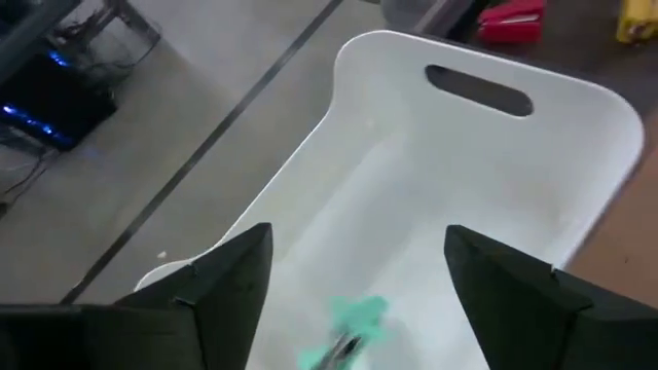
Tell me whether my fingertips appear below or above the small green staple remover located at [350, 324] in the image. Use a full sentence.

In the image, the fingertips are above the small green staple remover located at [350, 324].

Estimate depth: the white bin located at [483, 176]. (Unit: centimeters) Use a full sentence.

Relative to the camera, the white bin located at [483, 176] sits at a depth of 19.0 cm.

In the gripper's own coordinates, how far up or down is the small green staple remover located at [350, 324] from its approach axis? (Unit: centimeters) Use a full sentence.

According to the wrist camera, the small green staple remover located at [350, 324] sits relative to the claw's center line at 8.0 cm down.

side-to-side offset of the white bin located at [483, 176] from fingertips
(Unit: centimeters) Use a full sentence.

Compared with the fingertips, the white bin located at [483, 176] sits off to the side by 7.7 cm to the right.

